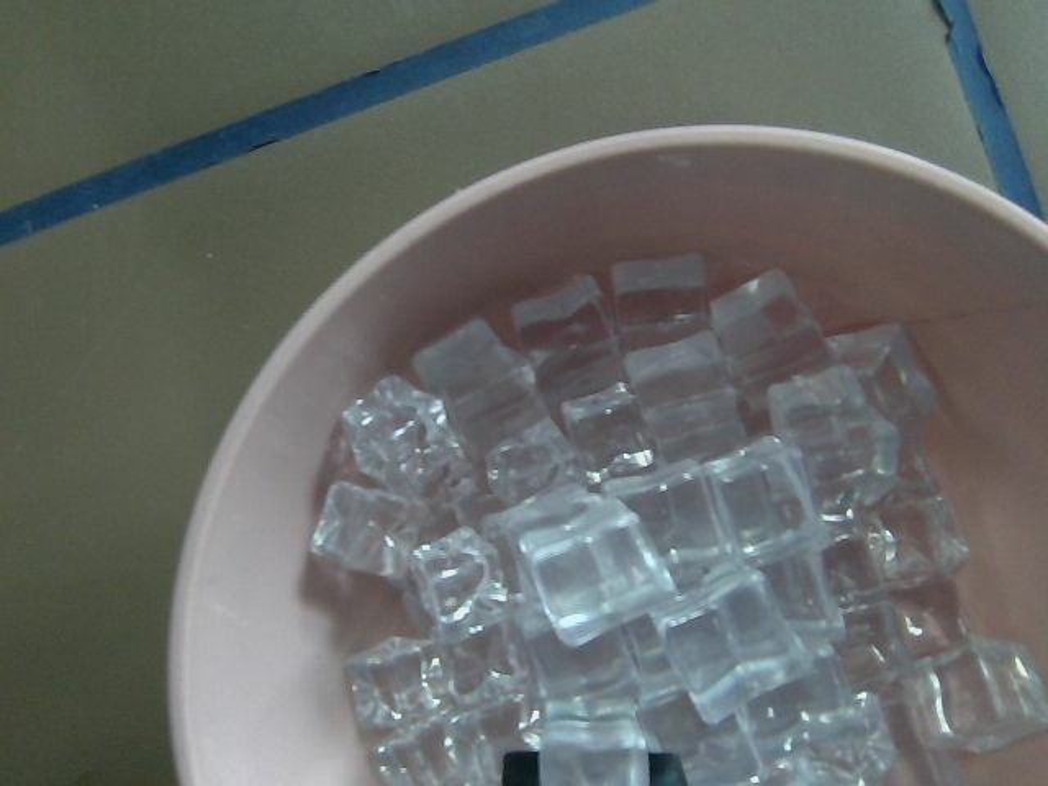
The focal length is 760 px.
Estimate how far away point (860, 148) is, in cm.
13.4
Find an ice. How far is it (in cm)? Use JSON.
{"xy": [369, 528], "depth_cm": 18.1}
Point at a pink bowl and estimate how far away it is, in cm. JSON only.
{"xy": [881, 236], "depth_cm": 15.5}
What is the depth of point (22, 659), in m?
0.237
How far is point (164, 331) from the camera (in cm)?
23.4
